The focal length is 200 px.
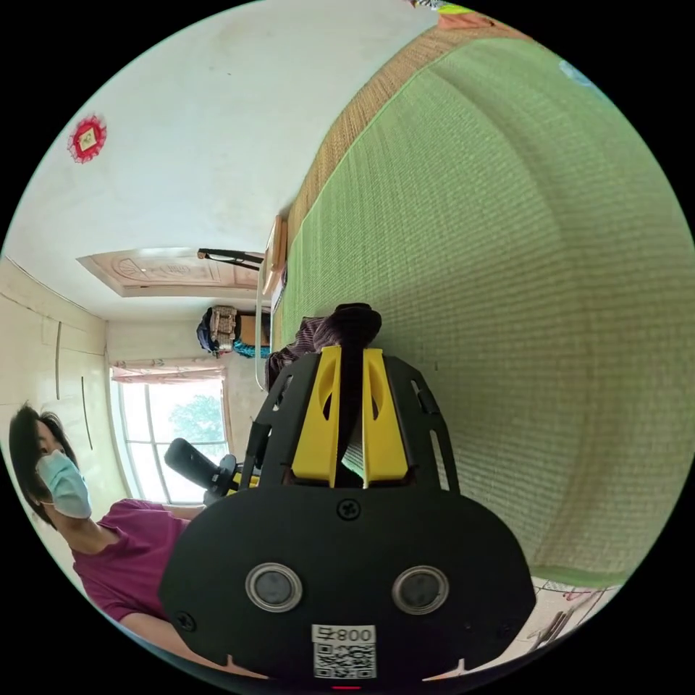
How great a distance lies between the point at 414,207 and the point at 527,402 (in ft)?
1.092

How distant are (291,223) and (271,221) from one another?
321 mm

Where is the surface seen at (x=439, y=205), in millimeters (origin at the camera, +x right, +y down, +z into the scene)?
(131, -222, 243)

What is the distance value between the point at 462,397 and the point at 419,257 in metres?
0.218

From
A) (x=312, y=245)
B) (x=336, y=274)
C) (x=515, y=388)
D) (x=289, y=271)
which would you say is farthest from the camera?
(x=289, y=271)

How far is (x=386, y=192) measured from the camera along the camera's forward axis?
0.346 meters

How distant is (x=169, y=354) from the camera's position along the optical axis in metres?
3.100

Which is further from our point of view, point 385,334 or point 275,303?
point 275,303

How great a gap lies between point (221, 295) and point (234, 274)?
23.07 inches

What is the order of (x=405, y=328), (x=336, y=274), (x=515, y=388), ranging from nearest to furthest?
(x=515, y=388) → (x=405, y=328) → (x=336, y=274)

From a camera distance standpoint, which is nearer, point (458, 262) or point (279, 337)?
point (458, 262)

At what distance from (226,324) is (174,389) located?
2061 mm

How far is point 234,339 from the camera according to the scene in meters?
3.019

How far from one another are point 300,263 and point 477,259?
85.2 centimetres

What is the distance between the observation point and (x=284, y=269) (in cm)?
115.7

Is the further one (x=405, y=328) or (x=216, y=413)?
(x=216, y=413)

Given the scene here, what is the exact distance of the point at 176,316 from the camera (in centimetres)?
306.8

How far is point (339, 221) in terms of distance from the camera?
0.545 metres

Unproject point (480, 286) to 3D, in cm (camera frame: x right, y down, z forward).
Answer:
(15.3, -8.1, 20.8)

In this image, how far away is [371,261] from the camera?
1.362 feet

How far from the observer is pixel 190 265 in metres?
1.800

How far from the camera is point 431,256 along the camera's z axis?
0.270 metres

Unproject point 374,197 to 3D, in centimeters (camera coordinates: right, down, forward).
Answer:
(5.1, -35.7, 38.4)
